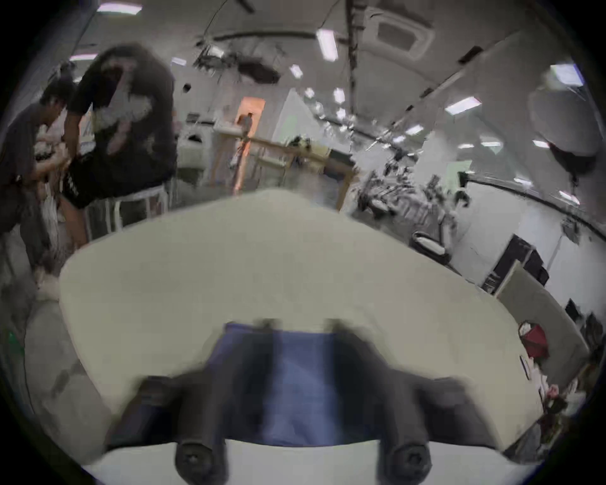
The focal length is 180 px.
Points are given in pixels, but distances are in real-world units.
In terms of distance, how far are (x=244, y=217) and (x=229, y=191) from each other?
1.91 metres

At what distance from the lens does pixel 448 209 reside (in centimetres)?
188.7

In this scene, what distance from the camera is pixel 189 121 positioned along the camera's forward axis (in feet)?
5.47

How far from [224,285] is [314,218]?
0.63 meters

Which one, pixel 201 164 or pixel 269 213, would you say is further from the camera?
pixel 201 164

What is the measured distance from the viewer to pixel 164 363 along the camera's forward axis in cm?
15.1

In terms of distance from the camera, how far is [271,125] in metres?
5.77

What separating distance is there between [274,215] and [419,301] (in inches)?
25.20

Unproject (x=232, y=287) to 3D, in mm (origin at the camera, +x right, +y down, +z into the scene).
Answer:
(-135, 85, 319)

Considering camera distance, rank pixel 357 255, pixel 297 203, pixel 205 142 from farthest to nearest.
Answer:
pixel 205 142 > pixel 297 203 > pixel 357 255

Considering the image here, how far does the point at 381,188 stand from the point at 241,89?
6.95m

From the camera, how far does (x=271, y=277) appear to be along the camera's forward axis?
0.39 meters

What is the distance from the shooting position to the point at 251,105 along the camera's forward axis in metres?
5.62

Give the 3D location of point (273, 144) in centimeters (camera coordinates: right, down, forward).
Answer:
(-30.3, -100.3, 164.1)

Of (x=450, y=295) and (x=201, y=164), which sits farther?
(x=201, y=164)

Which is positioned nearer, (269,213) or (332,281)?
(332,281)

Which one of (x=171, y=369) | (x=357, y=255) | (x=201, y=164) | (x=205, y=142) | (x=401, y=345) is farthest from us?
(x=205, y=142)

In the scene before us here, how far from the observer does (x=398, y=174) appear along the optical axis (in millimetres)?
3256

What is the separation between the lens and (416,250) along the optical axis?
231.8 cm

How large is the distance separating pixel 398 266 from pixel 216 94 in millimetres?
8017

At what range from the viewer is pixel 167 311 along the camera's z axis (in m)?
0.21

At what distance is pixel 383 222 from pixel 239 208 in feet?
12.78

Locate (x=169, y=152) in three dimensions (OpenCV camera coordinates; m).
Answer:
(-0.597, -0.404, 0.588)
